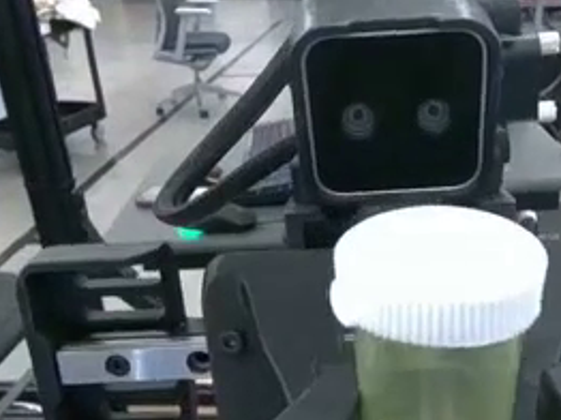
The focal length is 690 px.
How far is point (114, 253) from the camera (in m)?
0.158
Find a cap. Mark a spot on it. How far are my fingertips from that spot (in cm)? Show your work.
Where the fingertips would meet: at (434, 396), depth ≈ 10.9 cm
Cap: at (440, 266), depth ≈ 7.9 cm
Ahead = object depth − fingertip depth = 7.9 − 10.9 = -3.0 cm
Right of the fingertips ≈ -0.2 cm
Down from the fingertips ≈ -2.0 cm
Straight-line distance = √(ahead² + right² + down²) = √((-3.0)² + (-0.2)² + (-2.0)²) = 3.6 cm
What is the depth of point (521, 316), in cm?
7.8
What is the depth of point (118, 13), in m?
5.838
